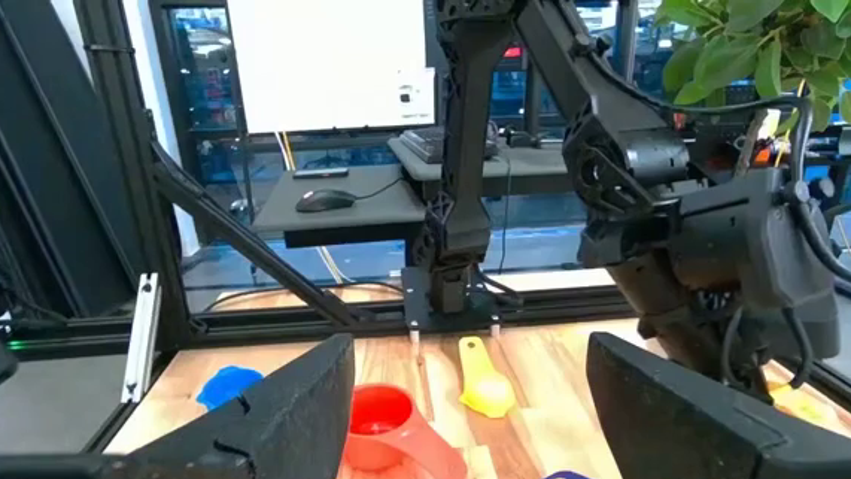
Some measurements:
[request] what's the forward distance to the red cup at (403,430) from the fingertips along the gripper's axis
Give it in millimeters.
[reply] 232
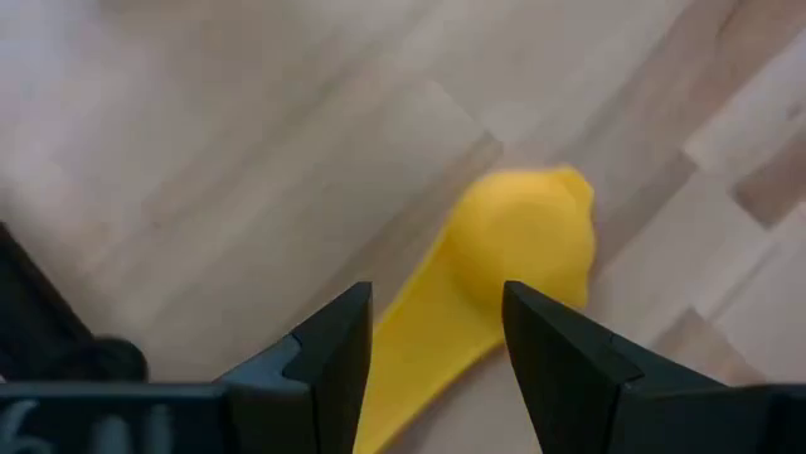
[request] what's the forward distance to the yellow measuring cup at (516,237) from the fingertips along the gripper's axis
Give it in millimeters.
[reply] 30
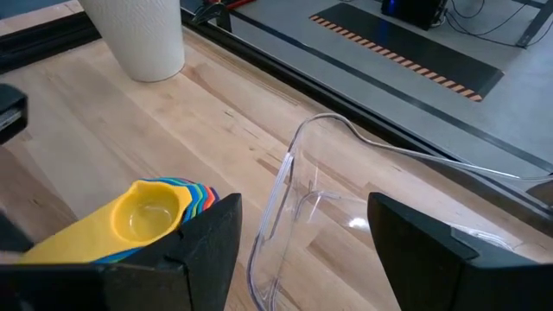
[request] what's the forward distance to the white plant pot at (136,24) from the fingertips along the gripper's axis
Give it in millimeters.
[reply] 293
